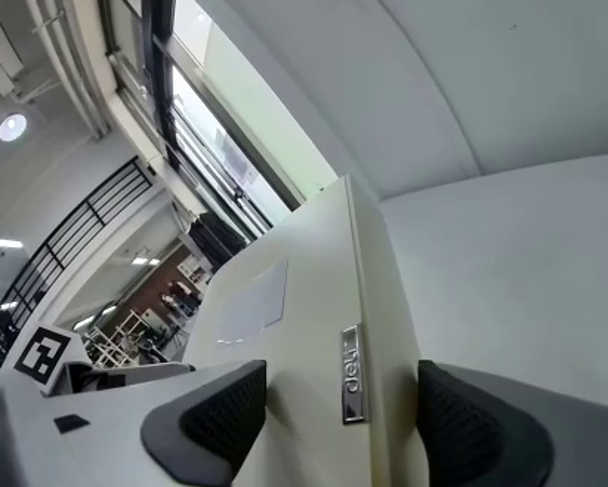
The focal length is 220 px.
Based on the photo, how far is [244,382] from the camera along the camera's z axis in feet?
0.261

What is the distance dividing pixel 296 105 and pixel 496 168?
0.517 metres

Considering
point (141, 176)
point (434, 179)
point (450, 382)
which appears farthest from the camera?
point (141, 176)

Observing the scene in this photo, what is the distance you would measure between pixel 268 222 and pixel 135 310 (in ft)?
13.227

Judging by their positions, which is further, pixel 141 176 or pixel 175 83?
pixel 141 176

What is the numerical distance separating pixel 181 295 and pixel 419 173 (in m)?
4.961

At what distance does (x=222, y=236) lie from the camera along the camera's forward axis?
299.8cm

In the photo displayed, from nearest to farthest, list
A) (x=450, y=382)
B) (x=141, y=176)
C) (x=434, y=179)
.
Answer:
(x=450, y=382) → (x=434, y=179) → (x=141, y=176)

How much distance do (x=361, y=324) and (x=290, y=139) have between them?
55.25 inches

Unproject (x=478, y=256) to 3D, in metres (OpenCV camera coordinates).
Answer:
(0.197, 0.014, 0.207)

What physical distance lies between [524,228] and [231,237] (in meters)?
3.160

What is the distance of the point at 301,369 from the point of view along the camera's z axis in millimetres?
92

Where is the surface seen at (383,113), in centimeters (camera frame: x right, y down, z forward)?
(16.9, -29.1, 43.4)

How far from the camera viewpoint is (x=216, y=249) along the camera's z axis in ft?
9.915

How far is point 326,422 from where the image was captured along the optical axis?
2.67 inches

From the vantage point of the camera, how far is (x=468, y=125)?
319 millimetres

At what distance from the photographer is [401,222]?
0.413 metres

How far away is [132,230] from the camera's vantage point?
3.878 metres

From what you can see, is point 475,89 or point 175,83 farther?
point 175,83

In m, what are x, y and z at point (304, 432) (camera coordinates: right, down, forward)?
(-0.002, 0.074, 0.071)

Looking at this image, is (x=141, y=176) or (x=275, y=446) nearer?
(x=275, y=446)

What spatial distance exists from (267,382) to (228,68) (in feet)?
5.478

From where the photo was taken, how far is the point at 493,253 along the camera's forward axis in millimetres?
193
